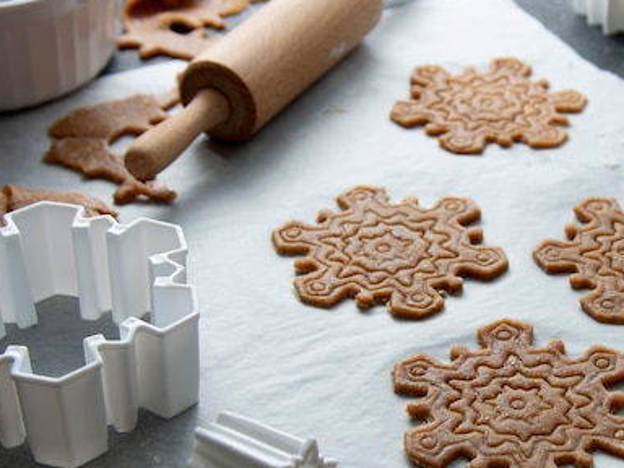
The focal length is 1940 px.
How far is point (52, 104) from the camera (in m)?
0.859
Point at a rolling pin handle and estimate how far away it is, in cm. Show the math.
Location: (176, 134)
Endpoints: (129, 171), (225, 96)
Size in pixels = sqrt((225 - 129)^2 + (171 - 96)^2) = 122 px
True size ≈ 5.0 cm
Distance = focal length * true size / size in pixels = 1940 * 5.0 / 122 = 79.5 cm
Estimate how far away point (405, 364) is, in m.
0.716
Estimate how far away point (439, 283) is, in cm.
75.8
